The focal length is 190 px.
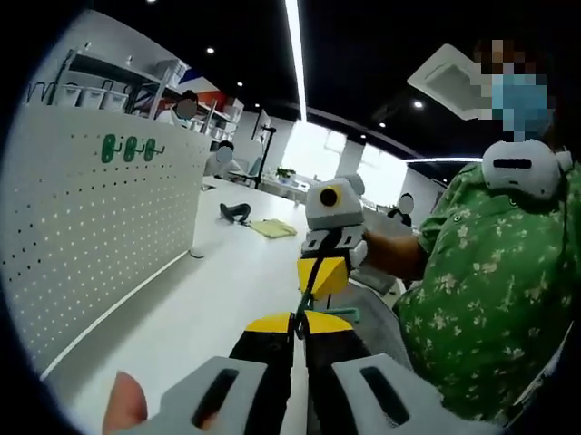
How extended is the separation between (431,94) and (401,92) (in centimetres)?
131.2

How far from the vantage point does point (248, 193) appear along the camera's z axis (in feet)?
5.805

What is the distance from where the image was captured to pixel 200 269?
510 mm

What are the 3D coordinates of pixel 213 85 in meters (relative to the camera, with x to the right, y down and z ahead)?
(-1.901, -3.202, 3.357)

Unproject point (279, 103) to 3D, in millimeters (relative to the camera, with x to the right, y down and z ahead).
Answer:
(-443, -3305, 4613)

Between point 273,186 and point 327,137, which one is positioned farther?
point 327,137

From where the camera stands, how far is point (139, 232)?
309mm

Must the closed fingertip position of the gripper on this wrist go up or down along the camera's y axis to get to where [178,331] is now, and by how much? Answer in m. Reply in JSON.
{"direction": "down", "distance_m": 0.169}

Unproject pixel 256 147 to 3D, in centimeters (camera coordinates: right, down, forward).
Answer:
(-120.6, -234.9, 561.0)

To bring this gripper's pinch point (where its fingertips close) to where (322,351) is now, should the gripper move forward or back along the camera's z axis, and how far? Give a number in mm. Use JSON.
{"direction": "back", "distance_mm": 62}

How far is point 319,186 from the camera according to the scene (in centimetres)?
24.7

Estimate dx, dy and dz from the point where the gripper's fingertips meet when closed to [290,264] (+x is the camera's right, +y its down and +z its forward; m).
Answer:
(-0.013, 0.113, 0.614)

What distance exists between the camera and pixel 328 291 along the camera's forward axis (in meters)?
0.157

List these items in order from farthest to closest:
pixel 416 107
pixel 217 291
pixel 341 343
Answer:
pixel 416 107 > pixel 217 291 > pixel 341 343

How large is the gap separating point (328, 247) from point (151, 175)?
0.363 metres

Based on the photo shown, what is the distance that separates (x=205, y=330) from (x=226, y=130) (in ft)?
16.259

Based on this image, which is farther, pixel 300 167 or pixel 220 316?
pixel 300 167

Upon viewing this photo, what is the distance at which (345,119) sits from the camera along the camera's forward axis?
4523 millimetres

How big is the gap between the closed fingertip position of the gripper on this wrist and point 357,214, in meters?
0.151

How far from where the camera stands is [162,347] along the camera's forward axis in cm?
23.2

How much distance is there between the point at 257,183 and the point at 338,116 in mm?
3653

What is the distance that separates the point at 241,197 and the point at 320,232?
138.3 cm

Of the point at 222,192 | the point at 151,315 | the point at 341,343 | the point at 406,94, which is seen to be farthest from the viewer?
the point at 406,94

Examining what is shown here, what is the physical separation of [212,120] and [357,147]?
442.0 cm

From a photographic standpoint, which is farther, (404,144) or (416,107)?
(404,144)

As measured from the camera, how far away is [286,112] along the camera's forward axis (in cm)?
537.5

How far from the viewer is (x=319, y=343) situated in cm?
6.9
